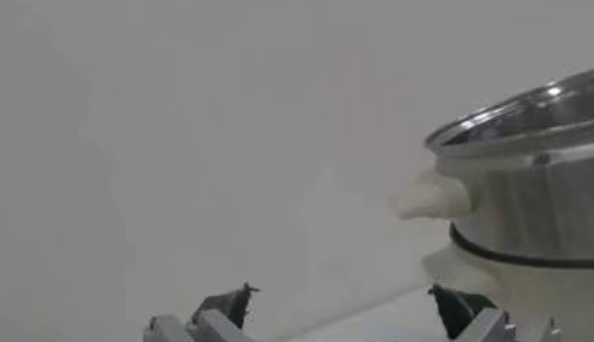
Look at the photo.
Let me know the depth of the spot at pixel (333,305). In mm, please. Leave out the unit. 653
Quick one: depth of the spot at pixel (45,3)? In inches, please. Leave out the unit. 23.2
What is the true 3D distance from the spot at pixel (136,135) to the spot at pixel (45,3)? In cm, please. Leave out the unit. 18.4
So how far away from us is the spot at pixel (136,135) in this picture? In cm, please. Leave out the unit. 61.4
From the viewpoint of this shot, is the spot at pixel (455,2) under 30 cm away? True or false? False
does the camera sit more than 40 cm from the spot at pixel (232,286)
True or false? True
